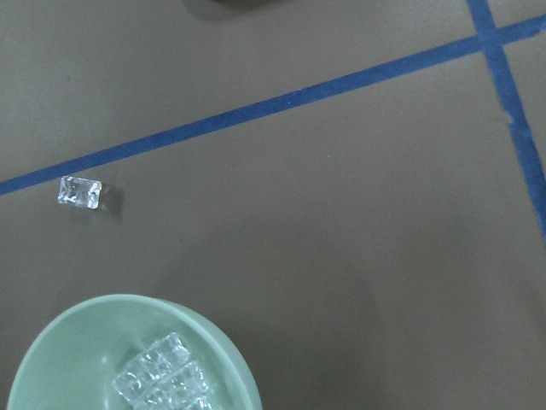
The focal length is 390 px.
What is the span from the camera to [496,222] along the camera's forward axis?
0.202m

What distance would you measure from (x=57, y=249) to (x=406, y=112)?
241mm

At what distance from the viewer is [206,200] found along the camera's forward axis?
0.245 m

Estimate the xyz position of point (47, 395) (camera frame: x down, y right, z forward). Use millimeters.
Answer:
(105, -125, 216)

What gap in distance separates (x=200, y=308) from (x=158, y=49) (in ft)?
0.568

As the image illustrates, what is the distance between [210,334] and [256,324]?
0.179 feet

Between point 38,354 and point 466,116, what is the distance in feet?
0.855

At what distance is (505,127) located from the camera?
205 millimetres

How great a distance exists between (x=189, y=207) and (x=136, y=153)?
0.054 metres

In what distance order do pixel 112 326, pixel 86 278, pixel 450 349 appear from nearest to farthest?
pixel 450 349
pixel 112 326
pixel 86 278

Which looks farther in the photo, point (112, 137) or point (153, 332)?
point (112, 137)

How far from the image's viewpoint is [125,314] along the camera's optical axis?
0.707 feet

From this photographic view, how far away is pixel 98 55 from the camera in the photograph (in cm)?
27.8

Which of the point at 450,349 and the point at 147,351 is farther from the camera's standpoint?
the point at 147,351

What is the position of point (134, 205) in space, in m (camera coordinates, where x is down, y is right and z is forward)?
(0.001, -0.091, 0.258)

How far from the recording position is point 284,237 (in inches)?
9.03

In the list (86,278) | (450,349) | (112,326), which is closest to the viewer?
(450,349)

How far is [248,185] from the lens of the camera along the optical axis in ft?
0.783

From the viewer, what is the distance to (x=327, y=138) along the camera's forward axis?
9.02 inches

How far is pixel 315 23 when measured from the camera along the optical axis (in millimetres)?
239

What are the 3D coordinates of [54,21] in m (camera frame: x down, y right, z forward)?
(-0.135, -0.164, 0.292)

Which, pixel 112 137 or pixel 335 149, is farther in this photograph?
pixel 112 137

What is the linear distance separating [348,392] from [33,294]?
21.7 cm
